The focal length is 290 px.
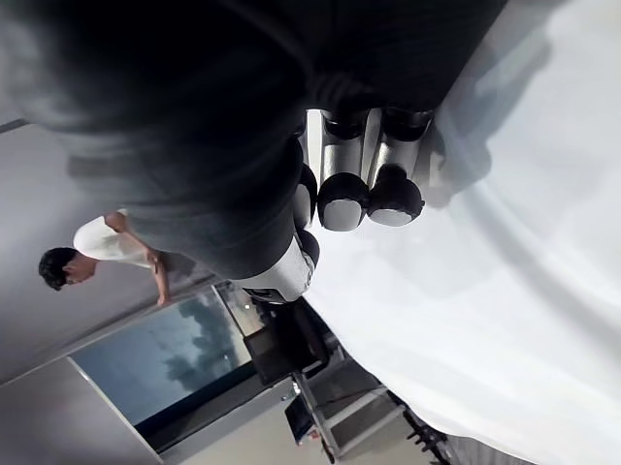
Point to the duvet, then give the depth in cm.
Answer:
(505, 292), 14.9 cm

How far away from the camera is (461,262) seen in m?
0.159

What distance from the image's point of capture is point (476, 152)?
0.122m

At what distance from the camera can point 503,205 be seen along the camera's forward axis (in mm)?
126

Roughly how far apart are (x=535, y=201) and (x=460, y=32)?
0.073m

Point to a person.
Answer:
(98, 256)

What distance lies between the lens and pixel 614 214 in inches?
3.85

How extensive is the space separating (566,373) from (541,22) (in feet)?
0.523

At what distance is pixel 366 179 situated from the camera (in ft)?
0.440

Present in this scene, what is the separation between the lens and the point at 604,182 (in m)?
0.094

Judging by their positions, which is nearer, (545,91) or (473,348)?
(545,91)

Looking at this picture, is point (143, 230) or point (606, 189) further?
point (606, 189)

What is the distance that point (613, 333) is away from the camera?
0.391 ft

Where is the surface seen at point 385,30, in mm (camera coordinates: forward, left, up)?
(70, -20, 51)

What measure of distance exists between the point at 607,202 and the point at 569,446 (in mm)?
162

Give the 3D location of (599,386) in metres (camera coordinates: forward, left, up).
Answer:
(0.136, -0.141, -0.068)

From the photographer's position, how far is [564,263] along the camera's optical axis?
119mm

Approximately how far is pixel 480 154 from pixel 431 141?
0.076 feet
